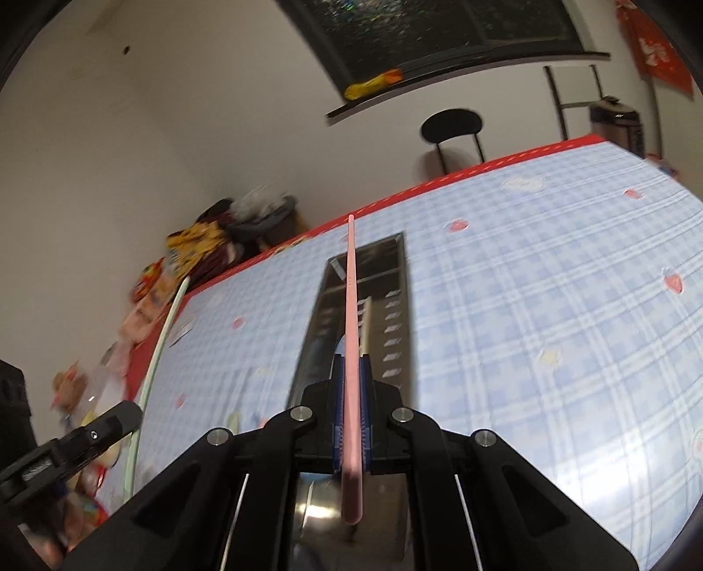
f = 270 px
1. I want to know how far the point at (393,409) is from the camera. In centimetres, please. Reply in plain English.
The point at (393,409) is at a depth of 8.1 cm.
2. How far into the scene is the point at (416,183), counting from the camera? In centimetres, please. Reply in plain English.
The z-distance from the camera to the point at (416,183) is 113.6 cm.
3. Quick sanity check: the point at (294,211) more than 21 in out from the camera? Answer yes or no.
Yes
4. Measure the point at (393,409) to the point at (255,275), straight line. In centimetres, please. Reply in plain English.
The straight-line distance between the point at (393,409) and the point at (255,275) is 48.8 cm.
